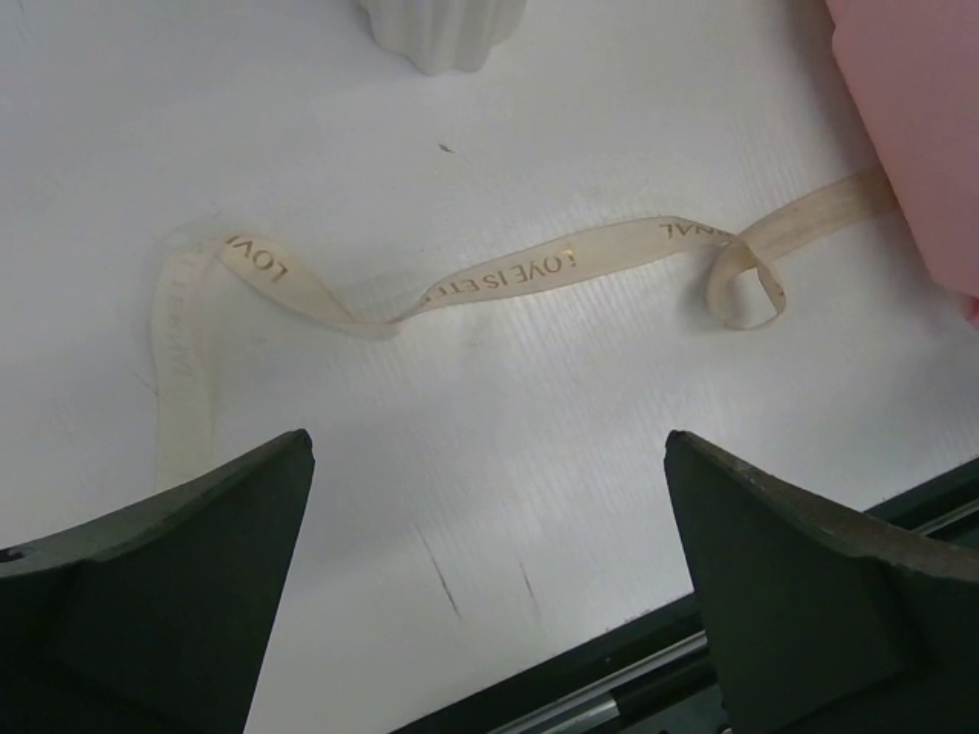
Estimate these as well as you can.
Along the gripper's pointing direction, the cream ribbon lies ahead of the fingertips by 6 inches.
The sideways correction needed to align the end effector with the cream ribbon is 2 inches to the right.
